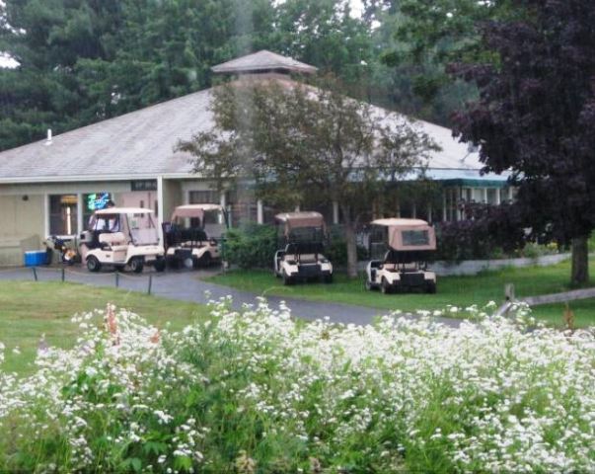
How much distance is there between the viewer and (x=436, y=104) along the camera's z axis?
5775cm

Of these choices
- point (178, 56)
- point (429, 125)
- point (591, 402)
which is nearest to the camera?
point (591, 402)

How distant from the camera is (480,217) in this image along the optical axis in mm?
25688

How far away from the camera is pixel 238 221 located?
36.5 metres

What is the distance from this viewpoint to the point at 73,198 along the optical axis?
39.8 metres

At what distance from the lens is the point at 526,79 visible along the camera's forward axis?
24.0m

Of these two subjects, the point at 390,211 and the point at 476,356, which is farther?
the point at 390,211

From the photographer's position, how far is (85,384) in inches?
326

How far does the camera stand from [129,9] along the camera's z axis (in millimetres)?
55969

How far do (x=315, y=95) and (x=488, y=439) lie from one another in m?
23.0

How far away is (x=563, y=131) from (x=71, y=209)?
2134 cm

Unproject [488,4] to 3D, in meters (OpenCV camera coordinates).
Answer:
(5.26, -6.39, 30.70)

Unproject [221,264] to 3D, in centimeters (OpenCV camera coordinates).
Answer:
(-236, 84, 3466)

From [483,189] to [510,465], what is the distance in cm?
3255

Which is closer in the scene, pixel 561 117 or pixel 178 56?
pixel 561 117

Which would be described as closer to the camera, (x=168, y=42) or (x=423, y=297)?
(x=423, y=297)

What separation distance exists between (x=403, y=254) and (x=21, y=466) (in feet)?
68.8

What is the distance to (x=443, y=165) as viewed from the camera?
118 feet

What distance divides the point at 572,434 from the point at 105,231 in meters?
27.3

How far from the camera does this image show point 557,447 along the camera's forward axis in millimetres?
8172

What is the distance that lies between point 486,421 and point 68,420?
10.2 ft

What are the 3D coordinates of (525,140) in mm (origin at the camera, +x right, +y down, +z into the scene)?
(4848, -2046, 23750)

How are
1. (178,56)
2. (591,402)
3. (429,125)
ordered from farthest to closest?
1. (178,56)
2. (429,125)
3. (591,402)
